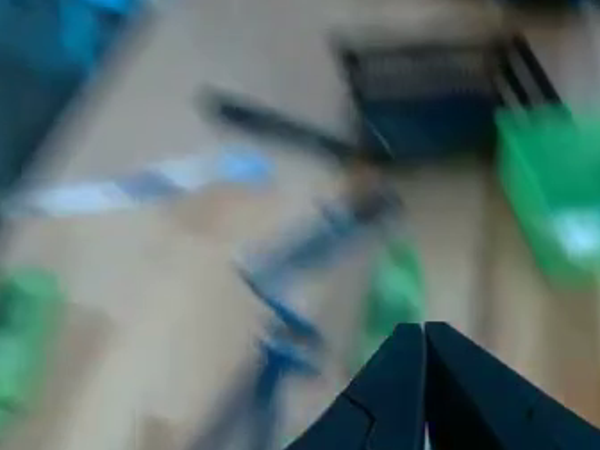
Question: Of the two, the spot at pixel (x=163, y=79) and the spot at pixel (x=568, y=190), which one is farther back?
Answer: the spot at pixel (x=163, y=79)

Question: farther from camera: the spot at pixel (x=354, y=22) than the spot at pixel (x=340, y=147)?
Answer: yep

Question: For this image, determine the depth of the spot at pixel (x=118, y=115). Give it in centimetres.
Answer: 48.2 cm

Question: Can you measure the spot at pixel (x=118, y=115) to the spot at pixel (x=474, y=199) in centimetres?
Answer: 28.6 cm

